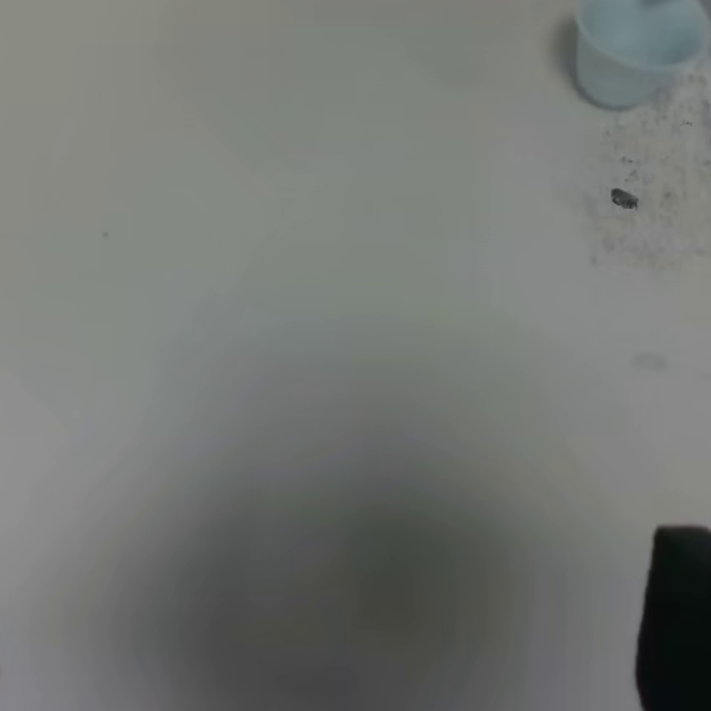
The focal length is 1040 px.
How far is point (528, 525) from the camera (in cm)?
36.9
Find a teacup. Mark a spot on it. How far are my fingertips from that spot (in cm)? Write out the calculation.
Where the fingertips would meet: at (331, 558), depth ≈ 12.4 cm
Teacup: at (635, 35), depth ≈ 47.8 cm
Ahead = object depth - fingertip depth = 47.8 - 12.4 = 35.4 cm
Right of the fingertips ≈ 14.8 cm
Down from the fingertips ≈ -15.2 cm
Straight-line distance = √(ahead² + right² + down²) = √(35.4² + 14.8² + (-15.2)²) = 41.3 cm
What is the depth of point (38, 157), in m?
0.437
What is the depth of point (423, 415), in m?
0.389
